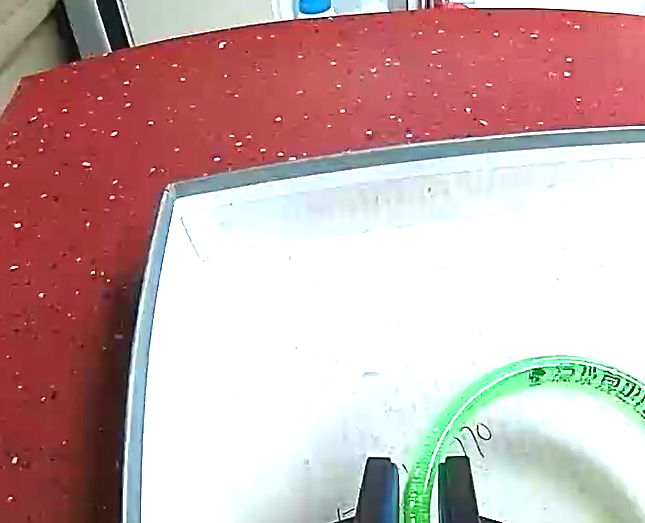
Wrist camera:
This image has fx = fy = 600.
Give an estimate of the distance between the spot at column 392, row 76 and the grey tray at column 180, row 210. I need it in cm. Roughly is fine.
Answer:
Looks like 14 centimetres.
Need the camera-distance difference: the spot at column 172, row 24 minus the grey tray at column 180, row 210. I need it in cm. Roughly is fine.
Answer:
The spot at column 172, row 24 is farther by 73 centimetres.
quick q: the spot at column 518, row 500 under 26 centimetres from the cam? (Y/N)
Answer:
Y.
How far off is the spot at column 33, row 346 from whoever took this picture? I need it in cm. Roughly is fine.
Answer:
21 centimetres, roughly.
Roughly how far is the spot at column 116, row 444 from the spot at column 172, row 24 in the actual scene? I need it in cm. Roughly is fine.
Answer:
Best guess: 89 centimetres.
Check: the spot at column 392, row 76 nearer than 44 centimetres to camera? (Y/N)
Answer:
Y.
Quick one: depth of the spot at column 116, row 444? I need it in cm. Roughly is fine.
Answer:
It's 17 centimetres away.
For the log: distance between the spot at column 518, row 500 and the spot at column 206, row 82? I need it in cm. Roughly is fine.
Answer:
Around 25 centimetres.
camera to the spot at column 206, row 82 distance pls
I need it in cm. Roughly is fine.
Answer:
30 centimetres or so.
